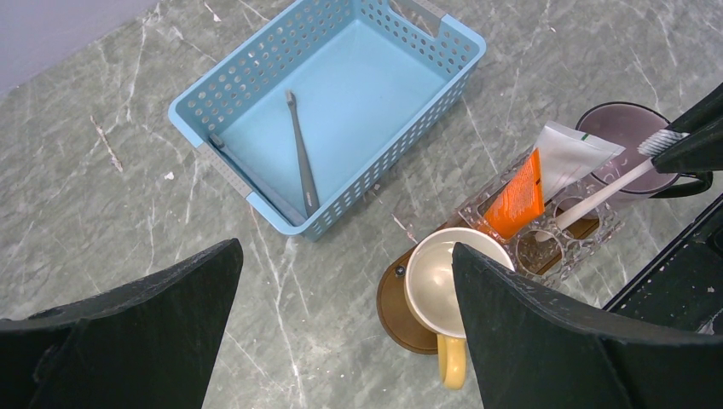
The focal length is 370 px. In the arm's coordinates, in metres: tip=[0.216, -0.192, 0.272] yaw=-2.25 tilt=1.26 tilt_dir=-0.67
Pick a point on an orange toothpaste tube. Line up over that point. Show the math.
Orange toothpaste tube: at (518, 206)
Where the gripper would land: (365, 313)
Error right in the picture ≈ 0.114 m
Error up in the picture ≈ 0.060 m
Picture right, in the arm's axes = (cos(yaw), sin(yaw)) = (cos(-2.25), sin(-2.25)) = (-0.628, -0.778)
Picture up, in the arm's axes = (-sin(yaw), cos(yaw)) = (0.778, -0.628)
Move = error right × picture right + error up × picture up = 0.114 × (-0.628, -0.778) + 0.060 × (0.778, -0.628) = (-0.025, -0.126) m
Goal = tip + move = (0.216, -0.192) + (-0.025, -0.126) = (0.191, -0.318) m
Length of the move = √((-0.025)² + (-0.126)²) = 0.128 m
Lined up before moving (within 0.02 m)? 0.128 ≥ 0.02, so no
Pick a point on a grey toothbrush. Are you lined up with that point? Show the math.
Grey toothbrush: at (304, 168)
Where the gripper would land: (365, 313)
Error right in the picture ≈ -0.073 m
Error up in the picture ≈ 0.166 m
Picture right, in the arm's axes = (cos(yaw), sin(yaw)) = (cos(-2.25), sin(-2.25)) = (-0.628, -0.778)
Picture up, in the arm's axes = (-sin(yaw), cos(yaw)) = (0.778, -0.628)
Move = error right × picture right + error up × picture up = -0.073 × (-0.628, -0.778) + 0.166 × (0.778, -0.628) = (0.175, -0.047) m
Goal = tip + move = (0.216, -0.192) + (0.175, -0.047) = (0.391, -0.239) m
Length of the move = √(0.175² + (-0.047)²) = 0.181 m
Lined up (within 0.02 m)? 0.181 ≥ 0.02, so no
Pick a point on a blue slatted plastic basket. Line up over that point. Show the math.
Blue slatted plastic basket: at (375, 77)
Where the gripper would land: (365, 313)
Error right in the picture ≈ 0.012 m
Error up in the picture ≈ 0.299 m
Picture right, in the arm's axes = (cos(yaw), sin(yaw)) = (cos(-2.25), sin(-2.25)) = (-0.628, -0.778)
Picture up, in the arm's axes = (-sin(yaw), cos(yaw)) = (0.778, -0.628)
Move = error right × picture right + error up × picture up = 0.012 × (-0.628, -0.778) + 0.299 × (0.778, -0.628) = (0.225, -0.197) m
Goal = tip + move = (0.216, -0.192) + (0.225, -0.197) = (0.441, -0.389) m
Length of the move = √(0.225² + (-0.197)²) = 0.299 m
Lined up before moving (within 0.02 m)? 0.299 ≥ 0.02, so no
